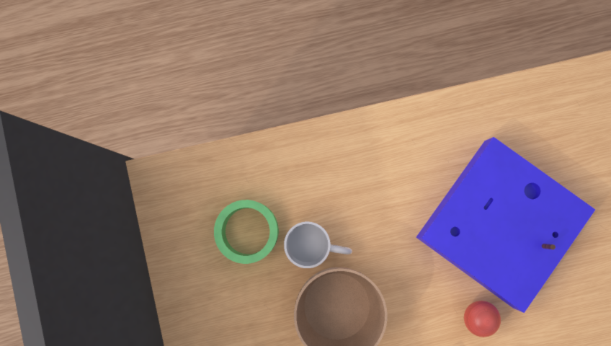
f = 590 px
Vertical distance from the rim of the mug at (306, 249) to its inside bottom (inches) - 2.4 inches
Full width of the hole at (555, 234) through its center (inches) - 0.4 inches
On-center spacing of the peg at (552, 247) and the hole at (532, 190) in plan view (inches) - 3.5 inches
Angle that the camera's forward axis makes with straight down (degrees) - 4 deg
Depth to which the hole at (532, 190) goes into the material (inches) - 0.7 inches
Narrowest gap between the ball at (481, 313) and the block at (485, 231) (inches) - 0.7 inches
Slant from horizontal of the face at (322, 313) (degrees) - 0 deg
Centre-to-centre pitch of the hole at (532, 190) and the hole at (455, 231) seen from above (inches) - 5.5 inches
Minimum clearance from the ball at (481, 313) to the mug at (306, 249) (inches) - 8.1 inches
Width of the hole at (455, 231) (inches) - 0.6 inches
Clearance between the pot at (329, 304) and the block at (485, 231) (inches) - 4.2 inches
